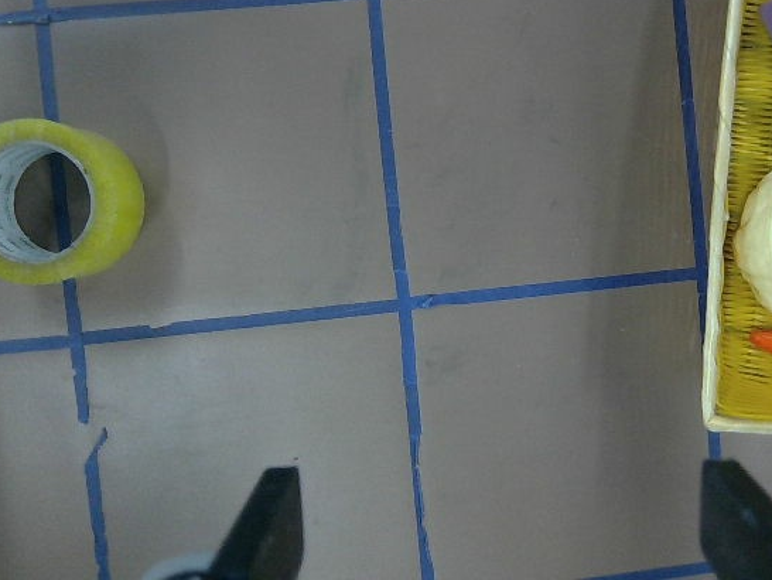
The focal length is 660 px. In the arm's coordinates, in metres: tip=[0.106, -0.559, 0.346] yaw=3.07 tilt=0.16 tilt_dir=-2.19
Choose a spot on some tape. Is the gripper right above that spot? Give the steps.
Tape: pixel (26, 140)
Going straight down, the gripper lands at: (432, 331)
Error right in the image: about -0.270 m
Error up in the image: about 0.141 m
Image right, in the arm's axes = (cos(yaw), sin(yaw)) = (cos(3.07), sin(3.07)) = (-0.997, 0.072)
Image up, in the arm's axes = (-sin(yaw), cos(yaw)) = (-0.072, -0.997)
Move = error right * image right + error up * image up = -0.270 * (-0.997, 0.072) + 0.141 * (-0.072, -0.997) = (0.259, -0.160) m
Target = tip + move = (0.106, -0.559) + (0.259, -0.160) = (0.365, -0.719) m
Length of the move = sqrt(0.259^2 + (-0.160)^2) = 0.304 m
Lined up (within 0.02 m)? 0.304 >= 0.02, so no
